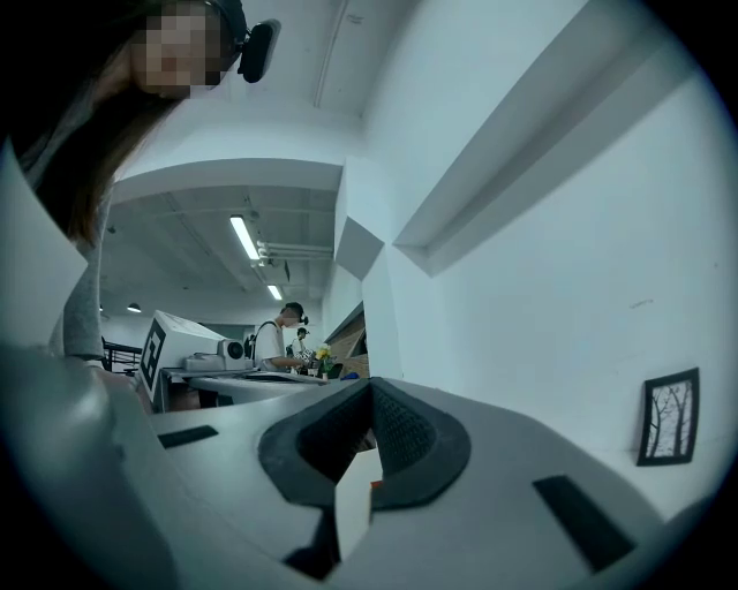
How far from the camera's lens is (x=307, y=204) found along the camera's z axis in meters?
2.418

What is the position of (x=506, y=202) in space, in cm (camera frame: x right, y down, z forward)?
(37.8, -25.4, 37.9)

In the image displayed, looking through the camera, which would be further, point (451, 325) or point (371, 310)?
point (371, 310)

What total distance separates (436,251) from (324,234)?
280.6 centimetres

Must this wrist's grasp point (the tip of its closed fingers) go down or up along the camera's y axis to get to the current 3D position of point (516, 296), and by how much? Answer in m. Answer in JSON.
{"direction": "up", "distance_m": 0.043}

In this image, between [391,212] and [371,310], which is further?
[371,310]

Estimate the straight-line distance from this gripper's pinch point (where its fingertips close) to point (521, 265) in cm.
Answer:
47.8

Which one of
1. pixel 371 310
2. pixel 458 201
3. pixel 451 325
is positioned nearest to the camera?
pixel 458 201

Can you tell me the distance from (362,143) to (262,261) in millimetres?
2975

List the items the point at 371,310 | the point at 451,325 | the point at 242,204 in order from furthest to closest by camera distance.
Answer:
the point at 242,204 → the point at 371,310 → the point at 451,325

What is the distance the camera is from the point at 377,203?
0.791m

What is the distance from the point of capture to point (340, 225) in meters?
0.880

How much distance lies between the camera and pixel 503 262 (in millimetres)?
409

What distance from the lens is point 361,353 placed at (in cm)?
107.5

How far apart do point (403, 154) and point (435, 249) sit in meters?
0.433

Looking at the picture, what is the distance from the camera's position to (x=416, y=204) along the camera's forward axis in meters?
0.537

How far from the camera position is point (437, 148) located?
1.358 feet

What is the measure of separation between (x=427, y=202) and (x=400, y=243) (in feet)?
0.771

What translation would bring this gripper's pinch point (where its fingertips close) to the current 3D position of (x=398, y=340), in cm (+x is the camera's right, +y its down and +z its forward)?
(10.0, 11.2, 47.8)

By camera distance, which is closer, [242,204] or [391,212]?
[391,212]

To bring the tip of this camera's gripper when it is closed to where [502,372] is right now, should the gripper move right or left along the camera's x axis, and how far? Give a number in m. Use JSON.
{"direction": "right", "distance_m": 0.370}

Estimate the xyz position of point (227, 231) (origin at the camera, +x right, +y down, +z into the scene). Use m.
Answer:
(-2.618, -1.129, 2.531)

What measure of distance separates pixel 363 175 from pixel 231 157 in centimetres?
85.5

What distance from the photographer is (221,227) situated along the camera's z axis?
95.23 inches

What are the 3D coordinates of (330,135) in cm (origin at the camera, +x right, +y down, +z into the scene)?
(-32.3, -124.1, 106.7)

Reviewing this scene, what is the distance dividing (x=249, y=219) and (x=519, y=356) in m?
3.219

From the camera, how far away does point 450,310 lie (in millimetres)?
610
